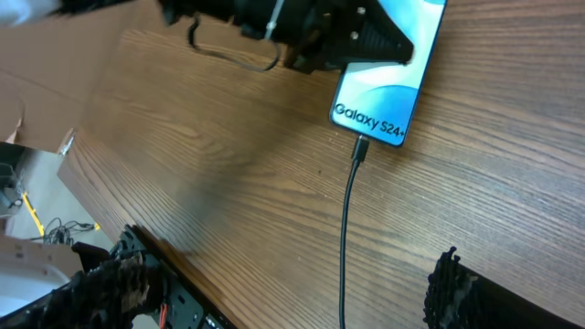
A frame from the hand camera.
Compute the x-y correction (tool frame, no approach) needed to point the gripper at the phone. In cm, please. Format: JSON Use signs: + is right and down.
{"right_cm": 7.6, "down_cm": -2.4}
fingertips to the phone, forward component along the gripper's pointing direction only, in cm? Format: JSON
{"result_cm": 18.8}
